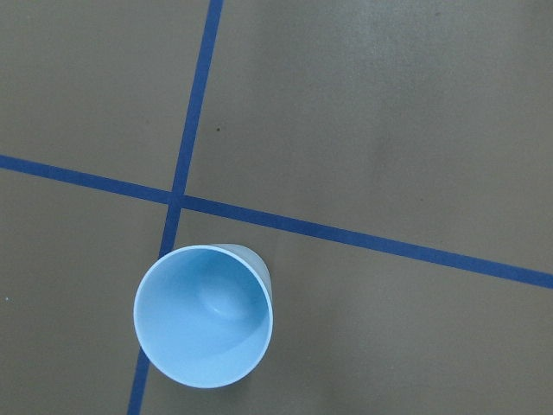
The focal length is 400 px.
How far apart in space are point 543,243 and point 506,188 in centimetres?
4.7

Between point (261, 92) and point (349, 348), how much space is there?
19.9cm

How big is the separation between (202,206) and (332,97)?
124 mm

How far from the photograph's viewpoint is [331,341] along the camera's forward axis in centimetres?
29.5

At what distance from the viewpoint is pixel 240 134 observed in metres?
0.293

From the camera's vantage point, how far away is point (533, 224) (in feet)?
0.915

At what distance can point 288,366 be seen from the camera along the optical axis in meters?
0.299

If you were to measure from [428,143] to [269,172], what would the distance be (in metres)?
0.115

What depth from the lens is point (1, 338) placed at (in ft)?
1.041

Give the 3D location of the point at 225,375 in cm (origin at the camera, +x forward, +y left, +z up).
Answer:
(22.3, 2.9, -9.5)

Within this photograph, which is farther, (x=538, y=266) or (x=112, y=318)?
(x=112, y=318)

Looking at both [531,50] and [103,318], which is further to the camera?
[103,318]

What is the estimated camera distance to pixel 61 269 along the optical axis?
12.21 inches

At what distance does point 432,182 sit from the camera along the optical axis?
283mm

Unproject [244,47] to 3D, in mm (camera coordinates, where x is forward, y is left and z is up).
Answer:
(290, 23, 115)

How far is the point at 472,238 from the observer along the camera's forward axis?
283 millimetres

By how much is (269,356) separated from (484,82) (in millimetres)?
251

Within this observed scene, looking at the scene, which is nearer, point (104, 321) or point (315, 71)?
point (315, 71)

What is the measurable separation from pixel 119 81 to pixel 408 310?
27.3 centimetres

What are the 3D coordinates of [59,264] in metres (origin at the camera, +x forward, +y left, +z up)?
(0.310, 0.169, -0.045)

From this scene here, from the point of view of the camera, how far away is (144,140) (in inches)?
11.80
